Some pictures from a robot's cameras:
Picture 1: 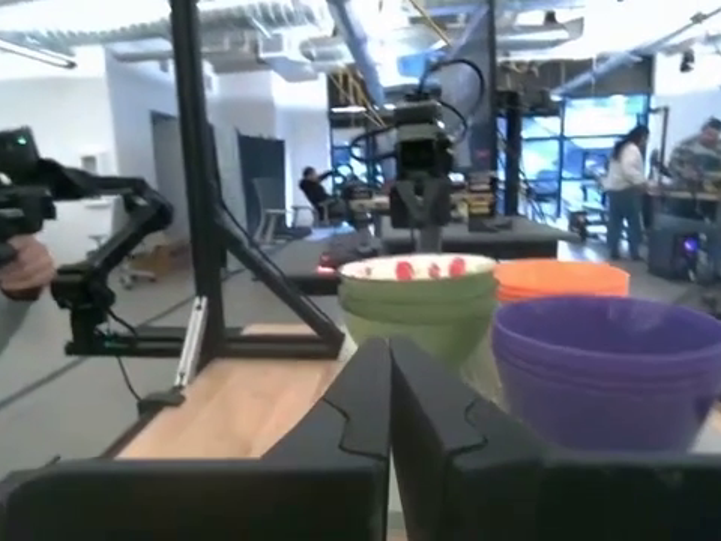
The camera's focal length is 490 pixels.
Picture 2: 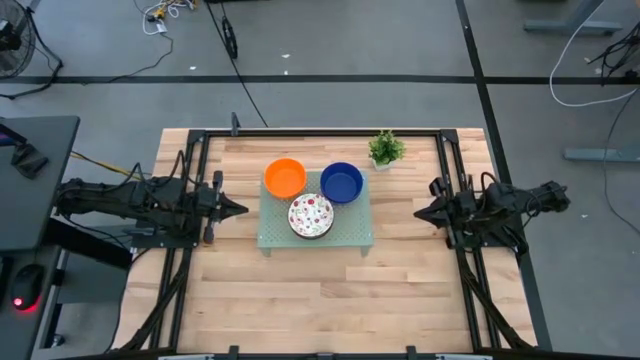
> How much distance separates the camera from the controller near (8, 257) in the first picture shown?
about 67.8 centimetres
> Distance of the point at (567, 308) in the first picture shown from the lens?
about 32.7 centimetres
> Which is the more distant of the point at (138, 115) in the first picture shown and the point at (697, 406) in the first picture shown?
the point at (138, 115) in the first picture shown
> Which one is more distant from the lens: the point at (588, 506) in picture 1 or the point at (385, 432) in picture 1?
the point at (385, 432) in picture 1
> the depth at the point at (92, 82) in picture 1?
about 461.7 centimetres
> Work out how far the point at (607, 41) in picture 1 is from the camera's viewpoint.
about 480.8 centimetres
